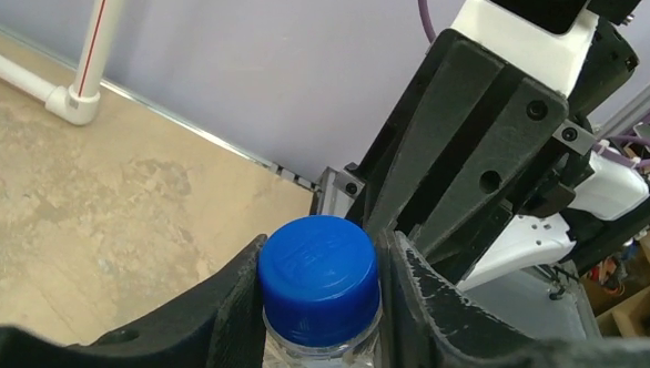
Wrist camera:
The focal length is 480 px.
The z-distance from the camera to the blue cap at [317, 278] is 11.7 centimeters.
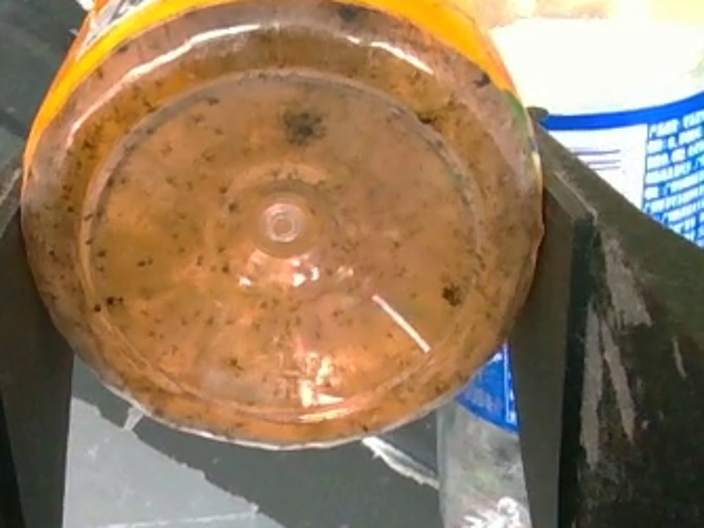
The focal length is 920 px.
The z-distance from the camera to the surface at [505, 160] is 10.8 centimeters.
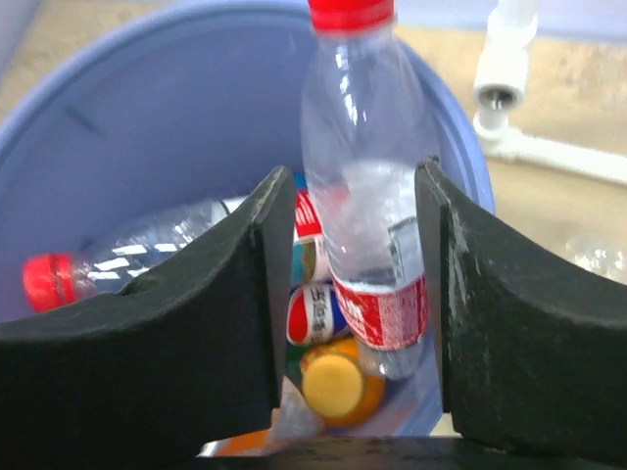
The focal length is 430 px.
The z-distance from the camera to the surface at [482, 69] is 24.2 centimeters.
